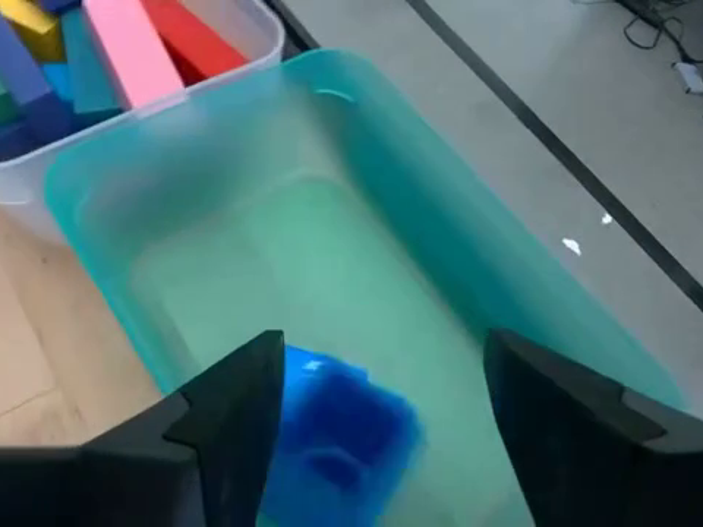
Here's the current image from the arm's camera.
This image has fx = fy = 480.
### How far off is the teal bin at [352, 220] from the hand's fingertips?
approximately 126 mm

